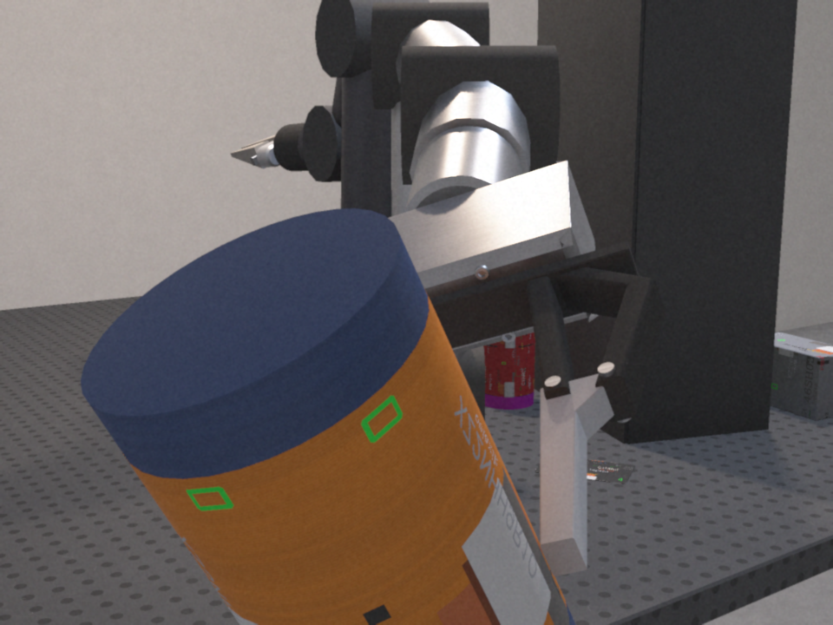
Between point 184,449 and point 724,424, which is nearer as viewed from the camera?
point 184,449

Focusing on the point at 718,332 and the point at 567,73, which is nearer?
the point at 718,332

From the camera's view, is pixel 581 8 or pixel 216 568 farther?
pixel 581 8

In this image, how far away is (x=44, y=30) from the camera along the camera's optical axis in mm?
3003

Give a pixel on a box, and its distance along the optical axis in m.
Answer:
(803,377), 1.118 m

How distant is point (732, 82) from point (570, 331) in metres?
0.319

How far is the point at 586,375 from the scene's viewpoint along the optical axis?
3.618 feet

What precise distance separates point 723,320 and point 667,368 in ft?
0.255

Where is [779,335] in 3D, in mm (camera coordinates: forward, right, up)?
(1208, 438, -28)

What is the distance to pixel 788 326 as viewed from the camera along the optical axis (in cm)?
525.0

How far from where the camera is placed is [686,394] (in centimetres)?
103.8

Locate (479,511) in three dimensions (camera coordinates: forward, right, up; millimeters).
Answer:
(202, 13, -40)

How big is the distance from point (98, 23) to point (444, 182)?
299.3 cm

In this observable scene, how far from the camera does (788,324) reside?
17.214 ft

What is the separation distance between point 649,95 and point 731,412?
346mm

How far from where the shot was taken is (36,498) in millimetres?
880

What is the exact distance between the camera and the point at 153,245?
3.290m

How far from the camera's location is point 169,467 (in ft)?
0.589
